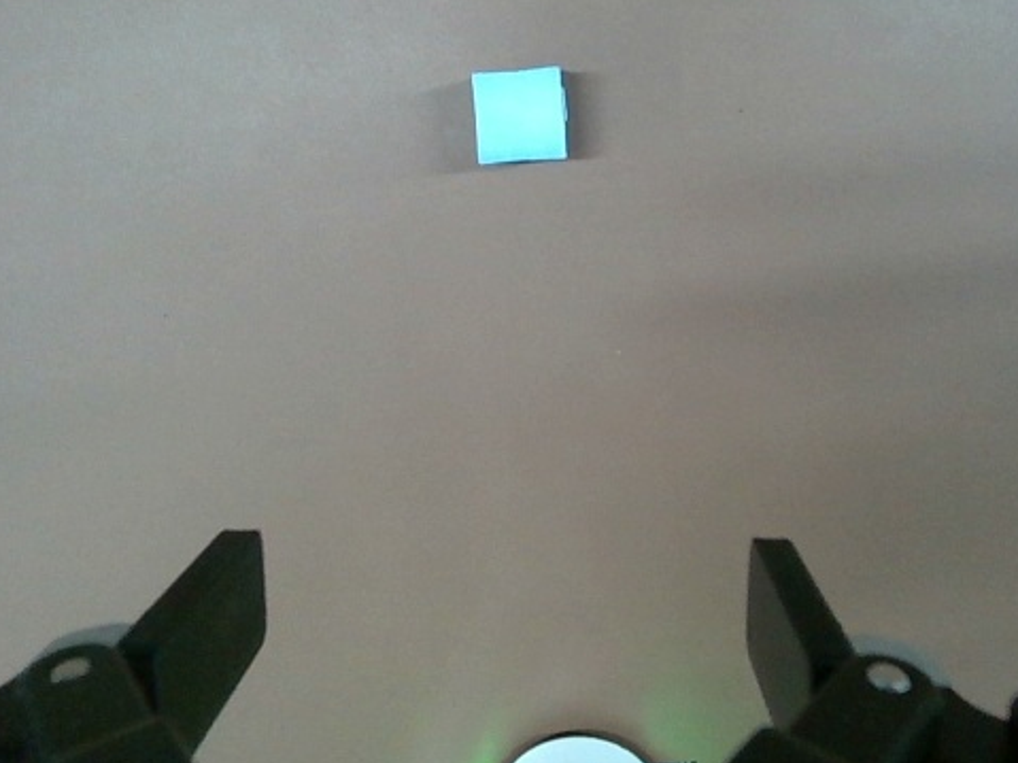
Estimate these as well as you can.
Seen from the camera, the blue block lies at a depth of 54.5 cm.
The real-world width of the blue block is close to 5.9 cm.
